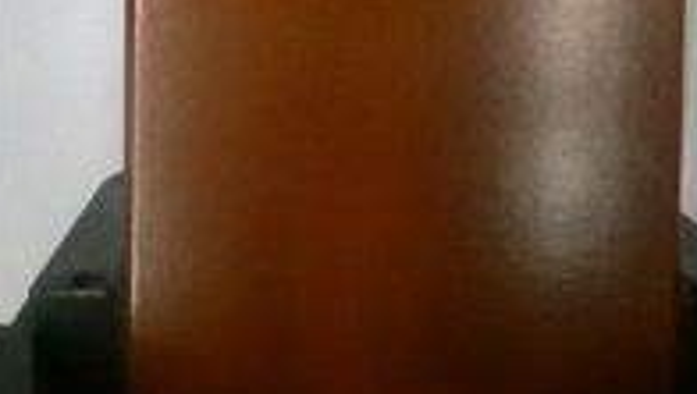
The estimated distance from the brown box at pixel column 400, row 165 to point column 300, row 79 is 1.2 cm.
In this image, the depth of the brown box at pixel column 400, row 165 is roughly 7.1 cm.
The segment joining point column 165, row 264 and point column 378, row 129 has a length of 2.3 cm.
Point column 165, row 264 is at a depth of 7.1 cm.
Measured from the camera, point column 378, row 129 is 7.0 cm away.
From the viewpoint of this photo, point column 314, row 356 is 7.2 cm away.
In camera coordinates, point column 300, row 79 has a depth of 7.0 cm.
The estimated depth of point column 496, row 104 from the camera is 7.1 cm.
